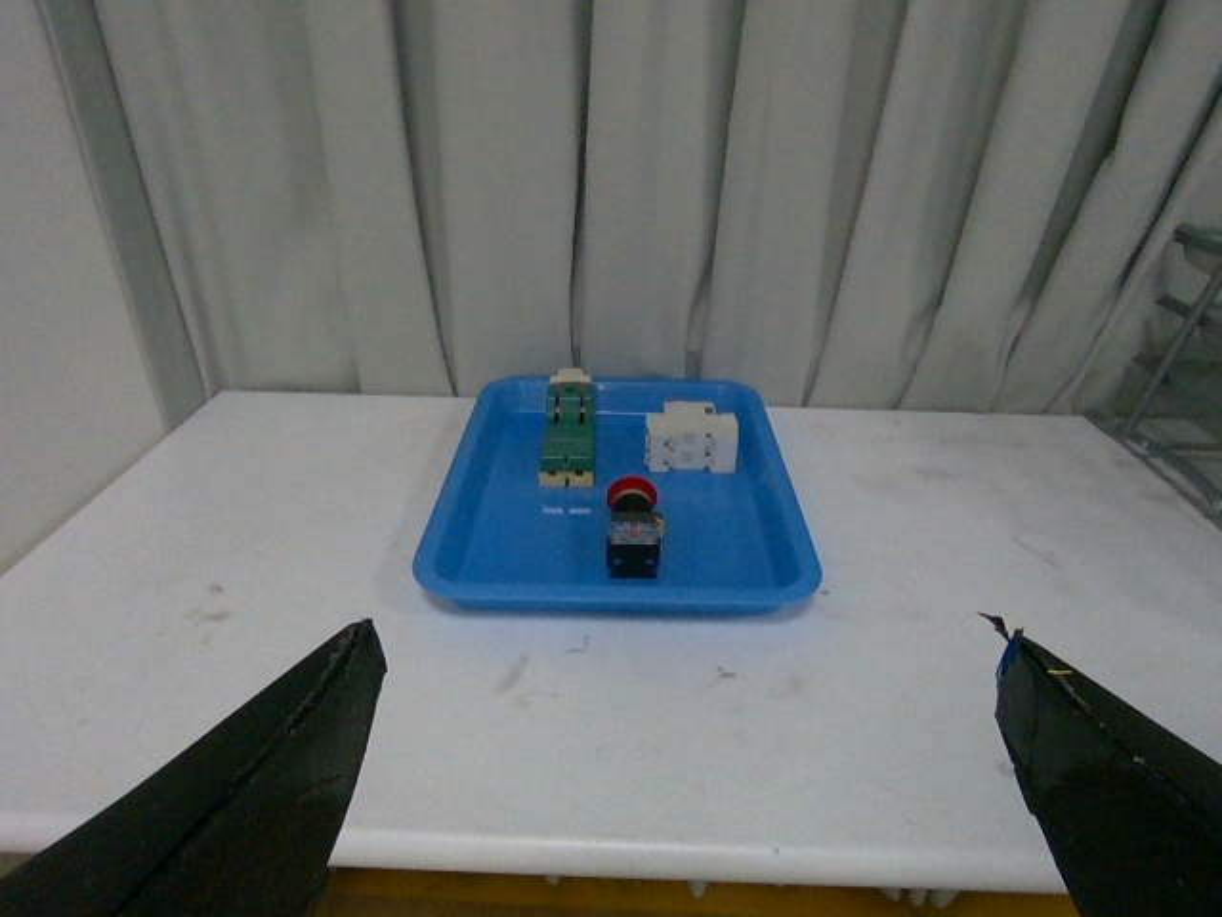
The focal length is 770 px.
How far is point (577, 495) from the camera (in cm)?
61.0
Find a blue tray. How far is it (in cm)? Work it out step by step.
Location: (499, 545)
Endpoints: (444, 488), (797, 500)
Size in pixels = √((797 − 444)² + (500 − 488)²) = 353 px
Actual size ≈ 25.8 cm
Distance from the camera = focal length × actual size / size in pixels = 770 × 25.8 / 353 = 56.3 cm
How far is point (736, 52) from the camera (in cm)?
57.9
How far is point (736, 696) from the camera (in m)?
0.44
